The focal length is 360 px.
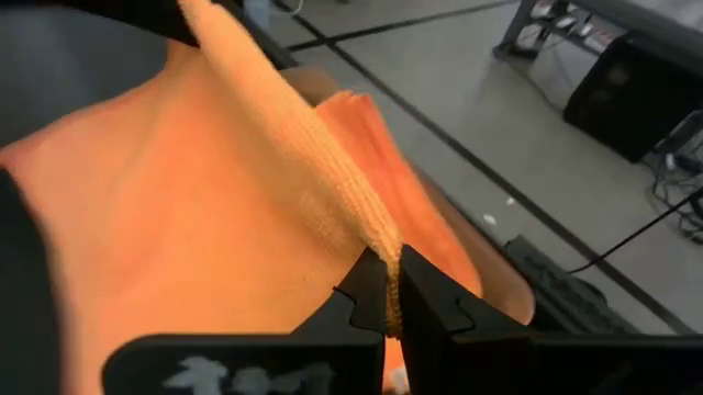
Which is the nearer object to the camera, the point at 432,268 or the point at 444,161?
the point at 432,268

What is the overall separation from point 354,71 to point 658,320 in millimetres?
1796

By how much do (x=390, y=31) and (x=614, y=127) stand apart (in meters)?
1.49

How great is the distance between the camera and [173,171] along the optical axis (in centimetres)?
20.4

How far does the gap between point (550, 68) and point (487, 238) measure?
104.23 inches

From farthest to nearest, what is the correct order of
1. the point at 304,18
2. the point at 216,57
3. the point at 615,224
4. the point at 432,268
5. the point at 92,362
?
1. the point at 304,18
2. the point at 615,224
3. the point at 92,362
4. the point at 216,57
5. the point at 432,268

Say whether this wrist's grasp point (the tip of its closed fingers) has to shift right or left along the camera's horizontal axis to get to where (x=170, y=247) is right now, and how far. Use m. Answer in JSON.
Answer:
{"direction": "left", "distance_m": 0.110}

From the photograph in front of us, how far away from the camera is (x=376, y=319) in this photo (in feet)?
0.21

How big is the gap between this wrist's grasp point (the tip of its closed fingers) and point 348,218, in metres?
0.02

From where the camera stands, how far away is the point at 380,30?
7.833ft

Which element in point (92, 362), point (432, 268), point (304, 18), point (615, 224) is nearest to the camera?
point (432, 268)

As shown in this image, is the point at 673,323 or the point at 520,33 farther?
the point at 520,33

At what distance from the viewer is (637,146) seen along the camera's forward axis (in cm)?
193.3

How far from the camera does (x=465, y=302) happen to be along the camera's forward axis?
6.9cm

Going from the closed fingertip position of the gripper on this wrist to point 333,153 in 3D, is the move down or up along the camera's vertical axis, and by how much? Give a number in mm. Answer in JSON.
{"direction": "up", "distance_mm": 34}

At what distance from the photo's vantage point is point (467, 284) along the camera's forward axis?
0.657 ft

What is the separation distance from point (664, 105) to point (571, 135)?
41.7 cm

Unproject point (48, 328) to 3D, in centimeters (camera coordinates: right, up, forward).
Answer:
(-17.7, -7.5, 20.5)

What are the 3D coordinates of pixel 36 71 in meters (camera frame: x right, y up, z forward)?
(-0.298, 0.120, 0.332)

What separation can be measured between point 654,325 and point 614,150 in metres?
1.07

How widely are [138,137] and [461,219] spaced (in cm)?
20.6

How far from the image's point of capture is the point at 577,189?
1.77 m

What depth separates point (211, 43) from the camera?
164 millimetres

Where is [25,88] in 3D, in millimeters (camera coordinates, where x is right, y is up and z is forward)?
(-294, 100, 317)

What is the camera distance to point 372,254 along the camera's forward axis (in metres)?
0.10

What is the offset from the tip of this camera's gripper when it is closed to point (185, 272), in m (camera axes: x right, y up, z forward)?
(-0.099, -0.020, 0.078)

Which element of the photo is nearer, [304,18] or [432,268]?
[432,268]
